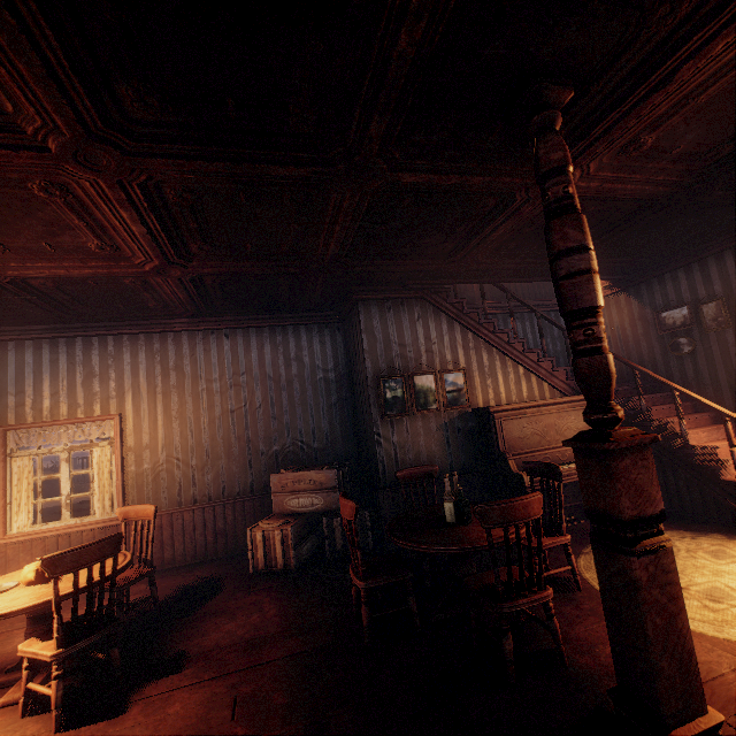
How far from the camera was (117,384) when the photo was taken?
5.94m

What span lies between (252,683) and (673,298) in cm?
799

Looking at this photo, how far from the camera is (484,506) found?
2660 mm

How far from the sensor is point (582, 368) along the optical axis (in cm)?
221

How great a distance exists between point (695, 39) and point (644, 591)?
3.22 meters

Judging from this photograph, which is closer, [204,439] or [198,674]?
[198,674]

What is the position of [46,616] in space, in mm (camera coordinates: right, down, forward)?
(-2941, 2278, 3367)

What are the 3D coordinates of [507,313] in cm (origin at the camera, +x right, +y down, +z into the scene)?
(302, -118, 796)

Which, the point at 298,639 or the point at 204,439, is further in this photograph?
the point at 204,439

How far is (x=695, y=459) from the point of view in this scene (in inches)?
197

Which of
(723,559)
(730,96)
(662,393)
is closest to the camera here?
(730,96)

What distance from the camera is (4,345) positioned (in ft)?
18.5

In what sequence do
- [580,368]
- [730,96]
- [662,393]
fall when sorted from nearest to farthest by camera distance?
[580,368] → [730,96] → [662,393]

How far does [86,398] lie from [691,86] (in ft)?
25.7

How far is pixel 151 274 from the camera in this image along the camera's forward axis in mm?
4445

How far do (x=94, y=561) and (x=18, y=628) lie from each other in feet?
8.92

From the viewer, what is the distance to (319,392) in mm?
6730

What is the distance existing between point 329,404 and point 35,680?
183 inches

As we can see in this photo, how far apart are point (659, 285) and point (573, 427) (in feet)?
10.5

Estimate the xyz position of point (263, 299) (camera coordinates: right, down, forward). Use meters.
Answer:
(-1.64, -1.08, 5.81)

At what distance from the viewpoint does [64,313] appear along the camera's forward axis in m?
5.35

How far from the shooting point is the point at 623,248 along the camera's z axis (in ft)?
18.2

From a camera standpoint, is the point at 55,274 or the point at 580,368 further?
the point at 55,274
